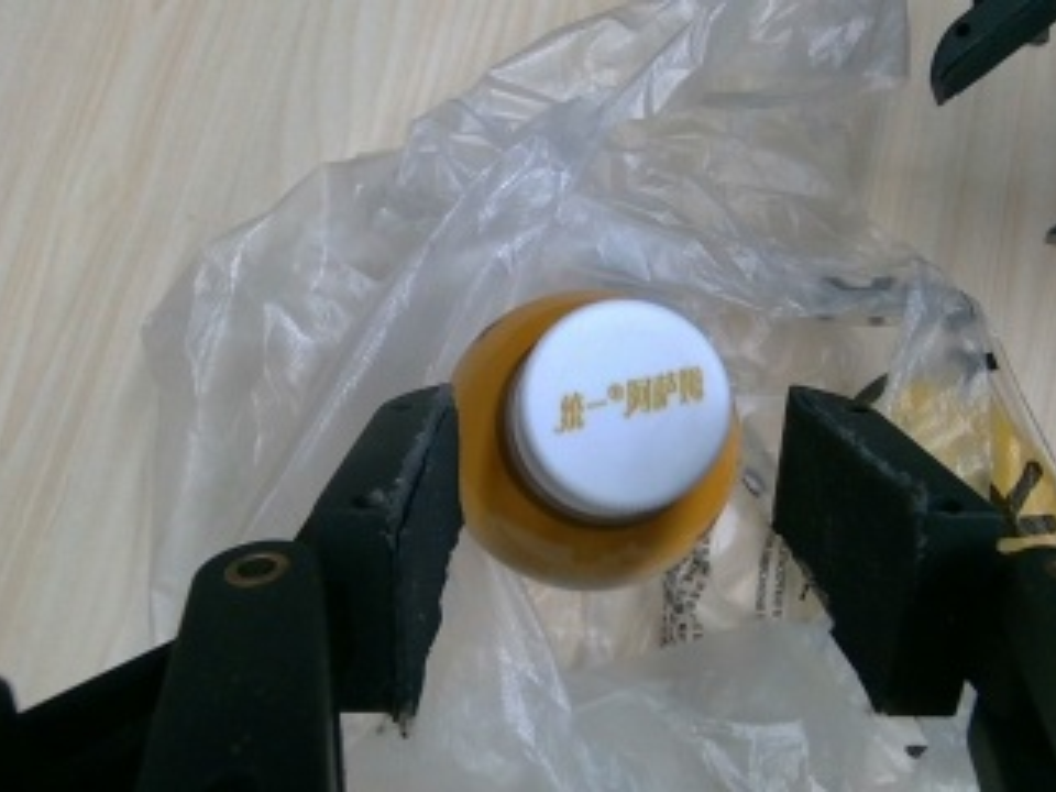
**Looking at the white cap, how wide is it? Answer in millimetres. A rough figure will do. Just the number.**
27

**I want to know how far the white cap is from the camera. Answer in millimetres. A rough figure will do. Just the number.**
84

